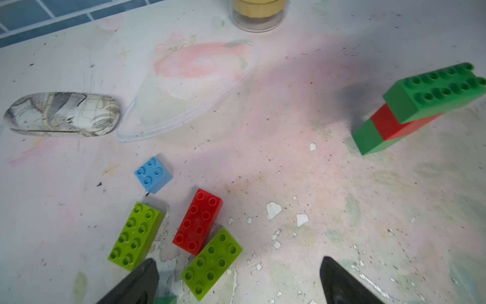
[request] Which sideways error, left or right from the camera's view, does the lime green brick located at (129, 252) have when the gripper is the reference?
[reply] left
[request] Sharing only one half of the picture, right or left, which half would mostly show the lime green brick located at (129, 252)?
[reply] left
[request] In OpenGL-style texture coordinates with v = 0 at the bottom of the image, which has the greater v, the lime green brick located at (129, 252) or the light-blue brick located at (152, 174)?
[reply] the light-blue brick
